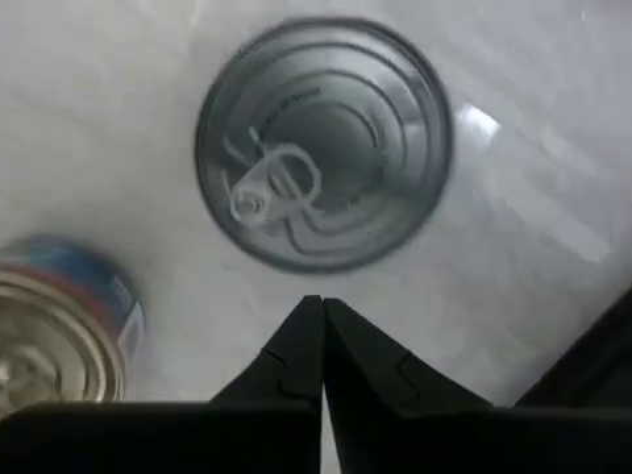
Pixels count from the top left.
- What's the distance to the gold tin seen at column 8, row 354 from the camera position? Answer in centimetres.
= 14.8
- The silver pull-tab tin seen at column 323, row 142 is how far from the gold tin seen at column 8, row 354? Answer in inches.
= 5.6
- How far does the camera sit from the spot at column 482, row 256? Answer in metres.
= 0.195
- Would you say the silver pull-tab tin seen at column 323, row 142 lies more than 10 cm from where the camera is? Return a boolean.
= true
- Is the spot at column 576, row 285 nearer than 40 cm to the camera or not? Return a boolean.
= true
